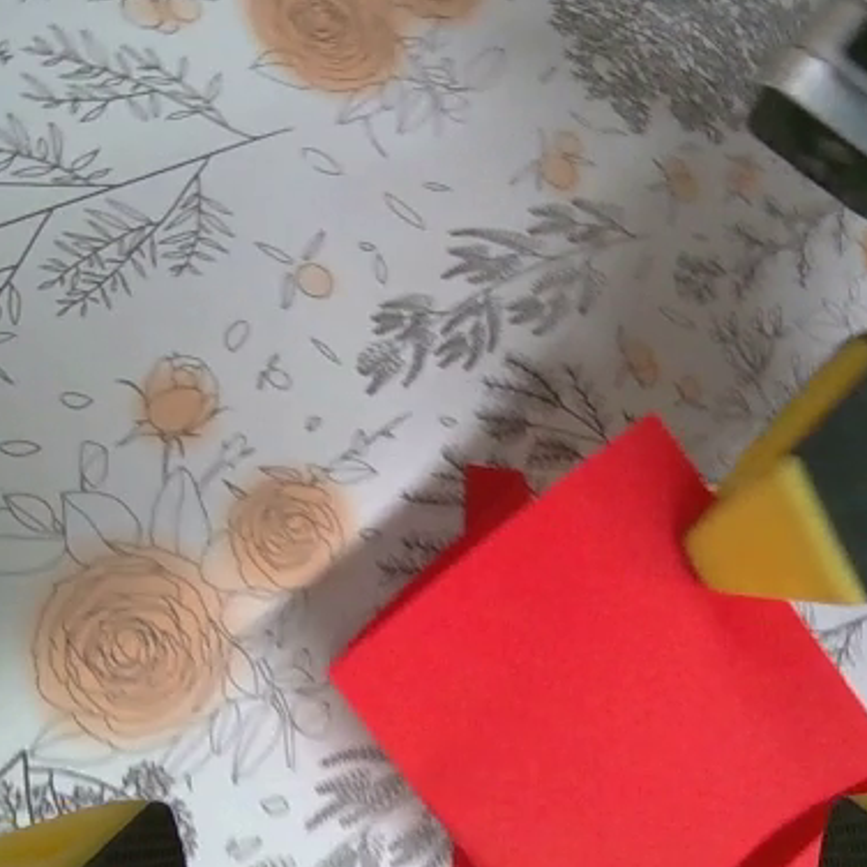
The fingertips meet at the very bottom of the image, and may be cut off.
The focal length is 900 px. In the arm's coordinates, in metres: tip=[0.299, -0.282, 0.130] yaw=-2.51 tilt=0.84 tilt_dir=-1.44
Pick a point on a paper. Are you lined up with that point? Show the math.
Paper: pixel (619, 718)
Going straight down, the gripper lands at: (245, 795)
Error right in the image ≈ 0.075 m
Error up in the image ≈ 0.016 m
Image right, in the arm's axes = (cos(yaw), sin(yaw)) = (cos(-2.51), sin(-2.51)) = (-0.807, -0.590)
Image up, in the arm's axes = (-sin(yaw), cos(yaw)) = (0.590, -0.807)
Move = error right · image right + error up · image up = 0.075 · (-0.807, -0.590) + 0.016 · (0.590, -0.807) = (-0.051, -0.057) m
Goal = tip + move = (0.299, -0.282) + (-0.051, -0.057) = (0.248, -0.339) m
Distance to move = √((-0.051)² + (-0.057)²) = 0.076 m
Lined up (within 0.02 m)? 0.076 ≥ 0.02, so no
